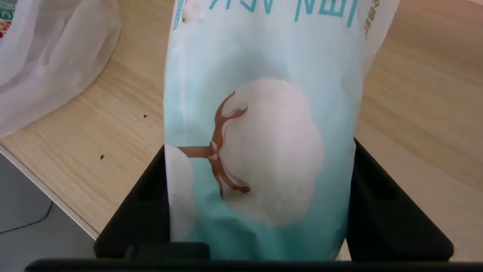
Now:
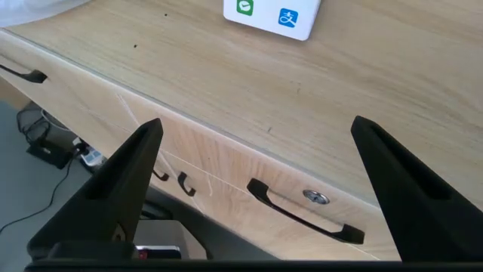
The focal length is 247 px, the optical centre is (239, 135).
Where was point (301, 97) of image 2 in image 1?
hidden
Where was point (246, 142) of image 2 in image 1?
out of view
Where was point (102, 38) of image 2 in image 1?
[69, 143]
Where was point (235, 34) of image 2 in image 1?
hidden
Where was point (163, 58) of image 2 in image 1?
[127, 177]
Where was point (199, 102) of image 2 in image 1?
hidden
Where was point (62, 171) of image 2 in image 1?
hidden
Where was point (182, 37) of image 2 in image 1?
[155, 149]
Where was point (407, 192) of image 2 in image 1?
on the gripper
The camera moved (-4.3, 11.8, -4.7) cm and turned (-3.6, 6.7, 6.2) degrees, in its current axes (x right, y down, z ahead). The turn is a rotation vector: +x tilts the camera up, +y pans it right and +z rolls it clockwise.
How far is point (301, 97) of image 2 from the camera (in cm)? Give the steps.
In image 1: hidden, so can't triangulate
Depth by eye ≈ 25.0 cm
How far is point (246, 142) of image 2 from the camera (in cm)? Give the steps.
In image 1: out of view, so can't triangulate
Depth by eye ≈ 22.4 cm
